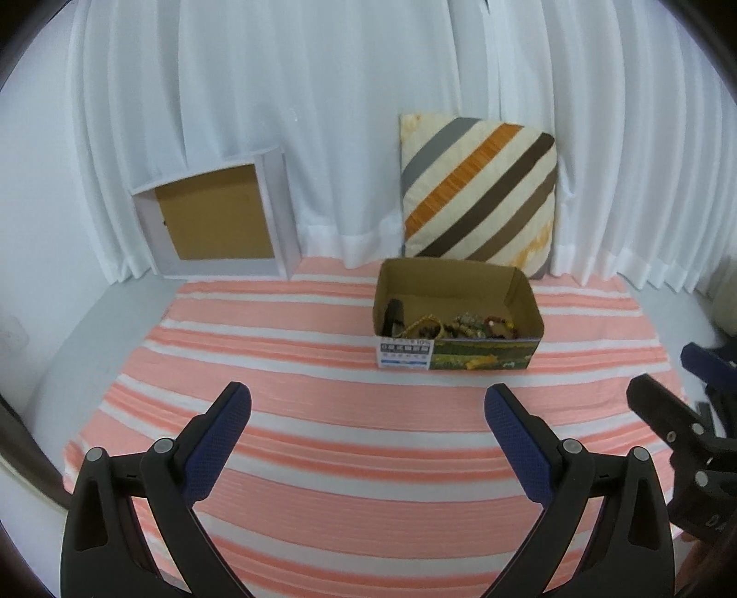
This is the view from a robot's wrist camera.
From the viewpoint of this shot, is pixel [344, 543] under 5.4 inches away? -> no
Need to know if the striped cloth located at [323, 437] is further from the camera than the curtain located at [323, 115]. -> no
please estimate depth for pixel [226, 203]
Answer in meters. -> 0.656 meters
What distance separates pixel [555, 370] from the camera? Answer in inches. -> 17.1 inches
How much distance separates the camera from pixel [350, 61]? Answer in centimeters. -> 41.5 centimeters
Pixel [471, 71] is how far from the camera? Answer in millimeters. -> 442 millimeters
